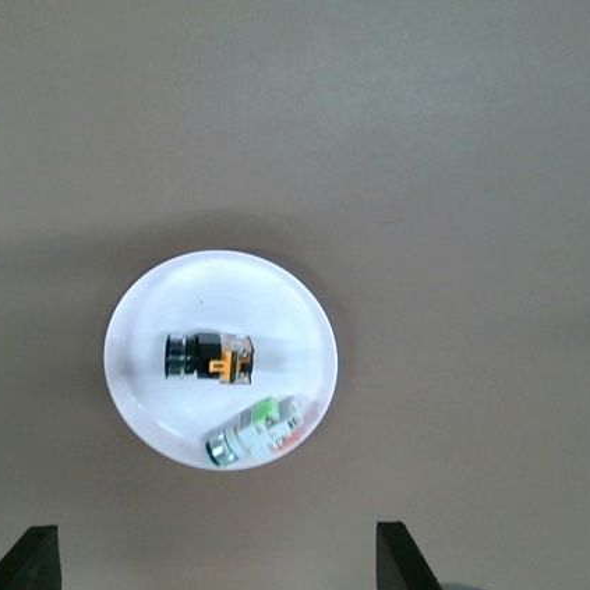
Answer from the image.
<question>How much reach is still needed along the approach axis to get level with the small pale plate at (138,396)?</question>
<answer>28.5cm</answer>
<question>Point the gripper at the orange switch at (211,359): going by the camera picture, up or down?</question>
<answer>up</answer>
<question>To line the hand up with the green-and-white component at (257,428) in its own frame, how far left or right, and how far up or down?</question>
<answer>right: 1.7cm, down: 4.2cm</answer>
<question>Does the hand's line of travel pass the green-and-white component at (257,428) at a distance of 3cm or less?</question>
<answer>no</answer>
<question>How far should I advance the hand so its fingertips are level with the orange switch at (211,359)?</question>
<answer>24.3cm</answer>
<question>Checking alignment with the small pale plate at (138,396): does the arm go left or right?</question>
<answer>left</answer>
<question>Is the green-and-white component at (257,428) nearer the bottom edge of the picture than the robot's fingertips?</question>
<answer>no</answer>
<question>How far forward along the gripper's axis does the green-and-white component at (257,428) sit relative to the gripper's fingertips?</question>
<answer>25.6cm</answer>
